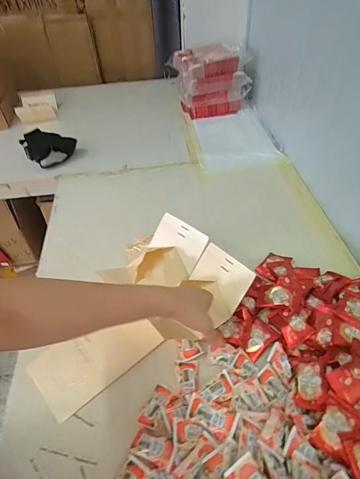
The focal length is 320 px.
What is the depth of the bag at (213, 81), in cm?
118.6
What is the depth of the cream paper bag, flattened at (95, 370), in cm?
56.7
